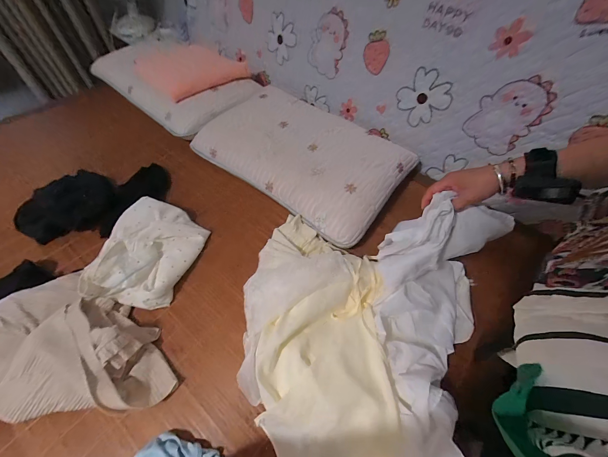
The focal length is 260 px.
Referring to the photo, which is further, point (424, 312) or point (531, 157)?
point (424, 312)

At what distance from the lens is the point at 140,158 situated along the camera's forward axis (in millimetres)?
905

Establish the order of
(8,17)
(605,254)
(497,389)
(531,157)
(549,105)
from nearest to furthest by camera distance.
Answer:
(605,254)
(531,157)
(497,389)
(549,105)
(8,17)

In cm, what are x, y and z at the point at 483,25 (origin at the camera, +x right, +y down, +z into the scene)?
(45.5, -51.3, 65.9)

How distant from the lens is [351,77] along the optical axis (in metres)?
0.905

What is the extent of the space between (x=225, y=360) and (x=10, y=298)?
465 millimetres

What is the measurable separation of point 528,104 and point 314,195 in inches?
23.11

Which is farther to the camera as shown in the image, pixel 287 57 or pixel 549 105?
pixel 287 57

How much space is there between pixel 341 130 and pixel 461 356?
2.368 feet

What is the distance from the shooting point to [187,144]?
922mm

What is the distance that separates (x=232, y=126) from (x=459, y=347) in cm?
89.3

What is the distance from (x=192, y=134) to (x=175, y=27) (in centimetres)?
96.8

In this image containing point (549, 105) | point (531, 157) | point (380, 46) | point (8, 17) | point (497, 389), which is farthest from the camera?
point (8, 17)

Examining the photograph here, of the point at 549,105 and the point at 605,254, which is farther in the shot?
the point at 549,105

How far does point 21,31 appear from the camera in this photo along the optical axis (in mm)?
1201

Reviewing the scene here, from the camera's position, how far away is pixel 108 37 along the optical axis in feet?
4.522

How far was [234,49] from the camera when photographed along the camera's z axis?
109.4 centimetres

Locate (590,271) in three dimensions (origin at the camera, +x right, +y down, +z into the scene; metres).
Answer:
(0.237, 0.035, 0.215)

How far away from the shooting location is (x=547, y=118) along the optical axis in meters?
0.644

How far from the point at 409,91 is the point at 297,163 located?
41.9 centimetres

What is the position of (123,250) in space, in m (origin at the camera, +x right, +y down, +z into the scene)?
(-0.436, 0.054, 0.628)

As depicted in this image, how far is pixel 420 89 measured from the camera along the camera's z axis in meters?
0.797

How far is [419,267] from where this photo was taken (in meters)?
0.545
